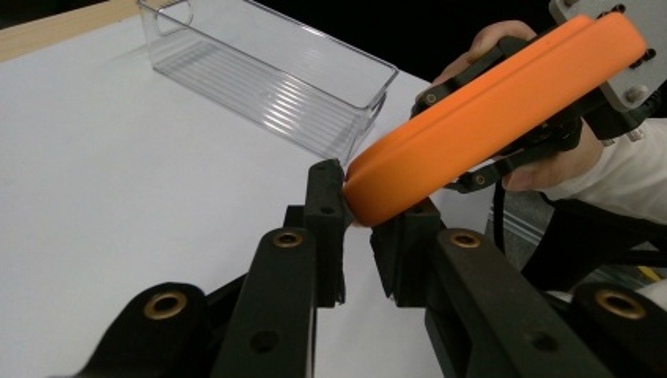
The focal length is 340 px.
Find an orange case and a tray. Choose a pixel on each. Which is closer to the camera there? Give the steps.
Orange case: pixel (452, 137), depth ≈ 8.4 cm
Tray: pixel (299, 82), depth ≈ 30.2 cm
Depths: 8.4 < 30.2
Closer: orange case
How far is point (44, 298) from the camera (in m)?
0.21
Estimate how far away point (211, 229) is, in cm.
27.2
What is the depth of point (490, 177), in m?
0.18
